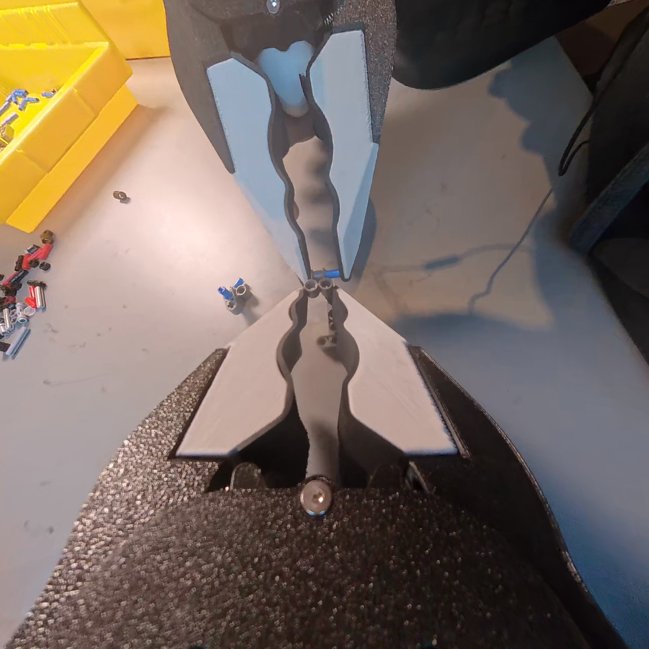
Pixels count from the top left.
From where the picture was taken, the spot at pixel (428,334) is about 0.15 metres away.
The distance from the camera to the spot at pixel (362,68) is 0.12 metres.
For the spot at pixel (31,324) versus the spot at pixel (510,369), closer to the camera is the spot at pixel (510,369).
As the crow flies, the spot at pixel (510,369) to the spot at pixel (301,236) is 0.13 metres.
